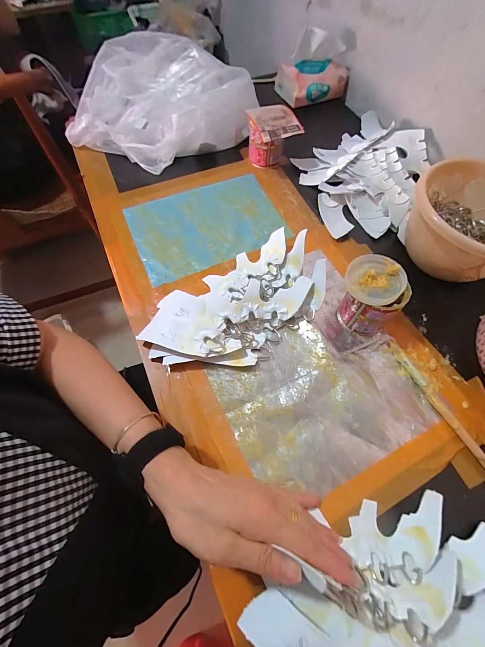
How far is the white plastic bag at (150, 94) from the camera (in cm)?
51.0
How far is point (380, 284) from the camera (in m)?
0.321
